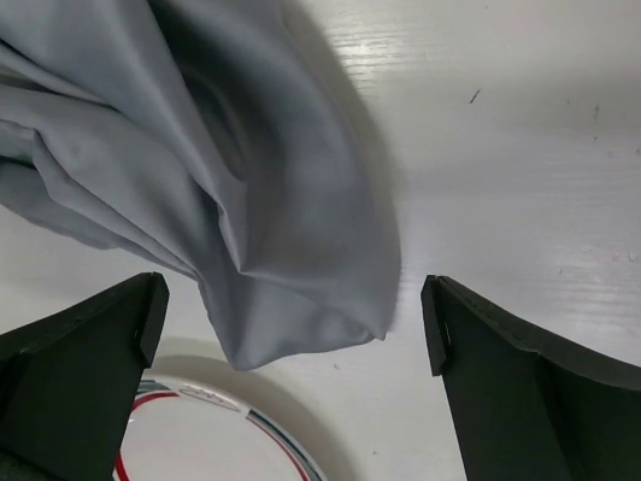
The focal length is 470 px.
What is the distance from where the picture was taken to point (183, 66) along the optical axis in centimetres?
20.8

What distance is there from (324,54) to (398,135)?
48 mm

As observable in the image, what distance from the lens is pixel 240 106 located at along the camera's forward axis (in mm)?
211

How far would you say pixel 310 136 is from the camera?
21.2 centimetres

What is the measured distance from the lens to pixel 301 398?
0.938ft

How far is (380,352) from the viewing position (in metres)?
0.258

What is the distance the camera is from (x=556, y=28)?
0.578 feet

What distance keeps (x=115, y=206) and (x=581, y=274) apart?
0.207 meters

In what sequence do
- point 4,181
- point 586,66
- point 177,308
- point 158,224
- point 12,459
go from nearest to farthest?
point 12,459 → point 586,66 → point 158,224 → point 4,181 → point 177,308

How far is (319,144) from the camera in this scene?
21.4 cm

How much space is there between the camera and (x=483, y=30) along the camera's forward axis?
18.3cm

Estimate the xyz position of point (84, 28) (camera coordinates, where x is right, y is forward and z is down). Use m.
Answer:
(-0.093, 0.181, -0.084)

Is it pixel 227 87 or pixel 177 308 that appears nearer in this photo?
pixel 227 87

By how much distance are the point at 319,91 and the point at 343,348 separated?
14.0 cm

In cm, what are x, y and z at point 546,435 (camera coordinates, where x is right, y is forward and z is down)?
(3.6, 7.7, 3.1)

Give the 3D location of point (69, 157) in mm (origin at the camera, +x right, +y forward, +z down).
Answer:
(-111, 205, -37)

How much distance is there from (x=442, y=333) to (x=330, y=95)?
4.58 inches

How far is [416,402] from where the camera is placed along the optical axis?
26.4 centimetres

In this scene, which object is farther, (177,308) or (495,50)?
(177,308)

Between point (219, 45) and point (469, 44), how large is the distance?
0.101 m

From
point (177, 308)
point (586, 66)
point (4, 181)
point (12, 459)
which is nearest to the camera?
point (12, 459)

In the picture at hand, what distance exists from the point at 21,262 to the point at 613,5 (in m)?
0.353

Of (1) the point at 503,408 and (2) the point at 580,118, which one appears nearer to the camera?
(1) the point at 503,408
